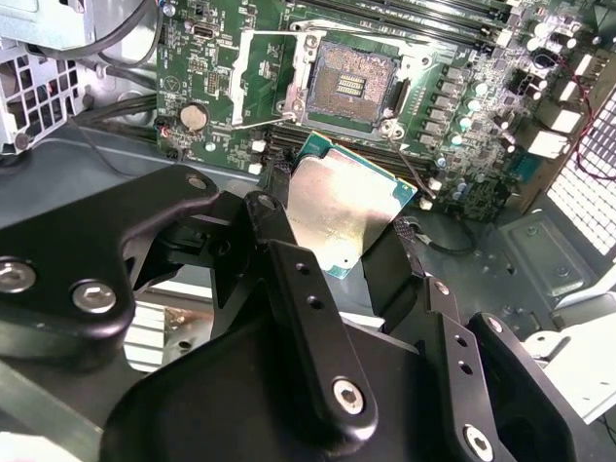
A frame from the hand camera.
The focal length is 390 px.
Between the cpu cover at (238, 79) and point (31, 339), the object deeper in the scene is the cpu cover at (238, 79).
Between point (214, 233) and point (410, 390), the object deeper in the scene is point (214, 233).
Between point (133, 142) and point (560, 131), the object deeper in the scene is point (133, 142).
The actual distance between the cpu cover at (238, 79) and point (315, 380) is close to 26.5 cm.
From the lens, point (315, 380) is about 6.4 cm away.
Along the camera's viewing axis, point (230, 345) is 7.2 cm out.
